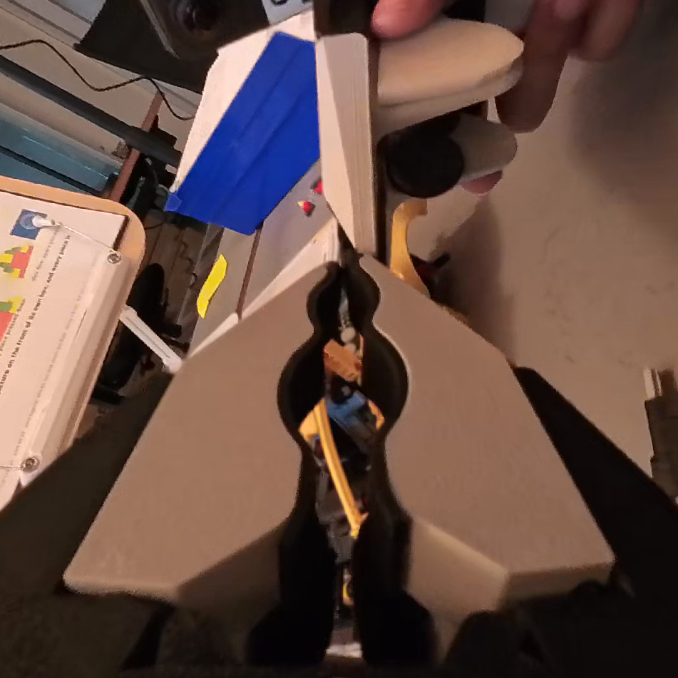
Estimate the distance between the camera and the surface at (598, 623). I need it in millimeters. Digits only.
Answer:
61
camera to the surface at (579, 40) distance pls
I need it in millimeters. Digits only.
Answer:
192
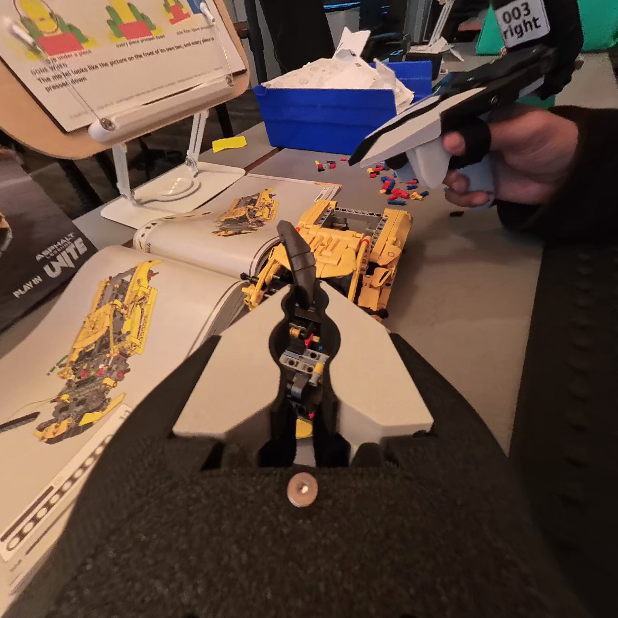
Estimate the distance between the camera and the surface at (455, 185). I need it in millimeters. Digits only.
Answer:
255
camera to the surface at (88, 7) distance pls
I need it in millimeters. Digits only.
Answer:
273
